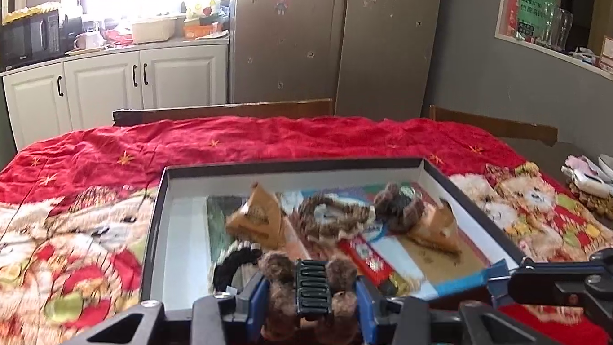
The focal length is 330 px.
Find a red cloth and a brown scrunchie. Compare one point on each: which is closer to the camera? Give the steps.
Red cloth: at (68, 163), depth ≈ 39.3 cm
Brown scrunchie: at (355, 216), depth ≈ 30.8 cm
Compare the depths: 30.8 < 39.3
Closer: brown scrunchie
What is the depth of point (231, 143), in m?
0.477
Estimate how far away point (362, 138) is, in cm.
54.0
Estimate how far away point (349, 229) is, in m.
0.303
